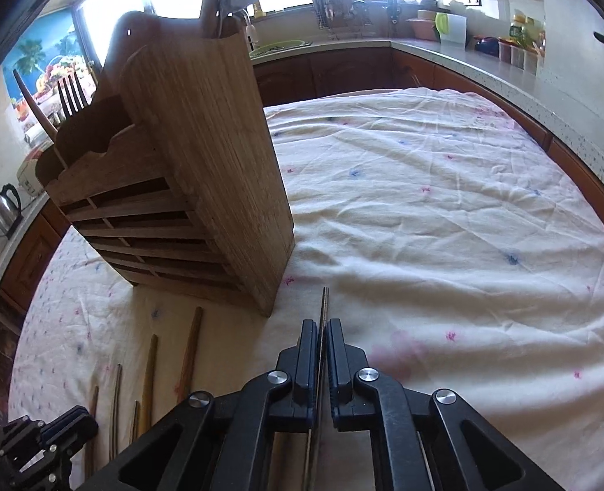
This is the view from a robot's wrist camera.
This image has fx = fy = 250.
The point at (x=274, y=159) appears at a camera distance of 128 millimeters.
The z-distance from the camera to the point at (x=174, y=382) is 119 millimeters.
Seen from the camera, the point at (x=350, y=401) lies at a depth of 68 millimeters.
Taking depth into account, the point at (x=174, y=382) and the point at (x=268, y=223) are 108 millimeters apart.
